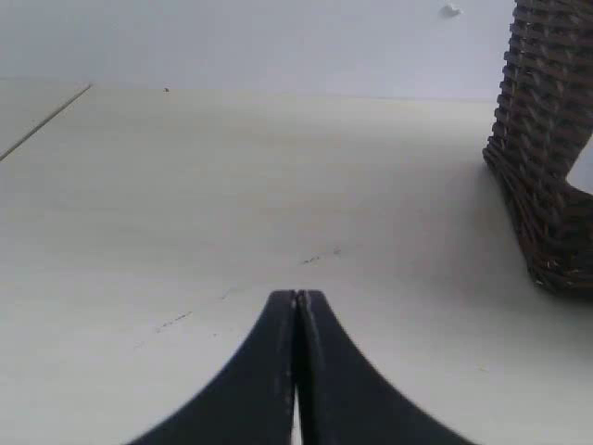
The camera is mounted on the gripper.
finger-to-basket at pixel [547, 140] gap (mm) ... 385
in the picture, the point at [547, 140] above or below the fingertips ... above
